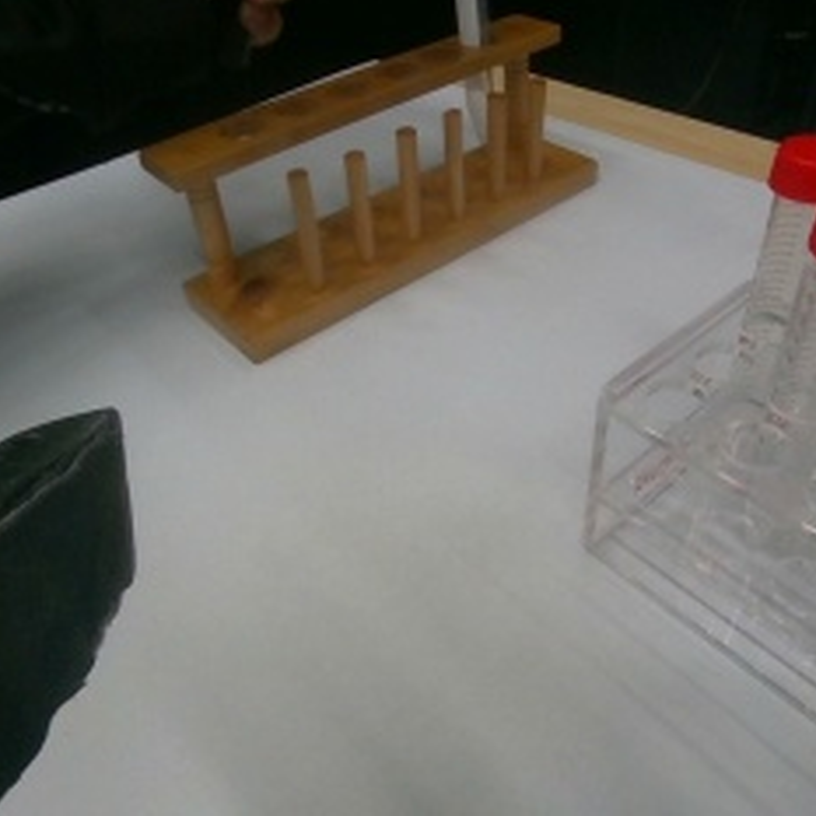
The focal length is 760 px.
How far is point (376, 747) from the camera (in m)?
0.217
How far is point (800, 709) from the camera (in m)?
0.216
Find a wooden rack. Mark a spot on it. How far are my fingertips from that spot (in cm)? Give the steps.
Where the fingertips would meet: at (482, 453), depth ~ 11.2 cm
Wooden rack: at (278, 292), depth ~ 36.7 cm
Ahead = object depth - fingertip depth = 36.7 - 11.2 = 25.5 cm
Right of the fingertips ~ -7.8 cm
Down from the fingertips ~ -5.9 cm
Distance = sqrt(ahead**2 + right**2 + down**2) = sqrt(25.5**2 + (-7.8)**2 + (-5.9)**2) = 27.3 cm
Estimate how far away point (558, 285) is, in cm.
38.0
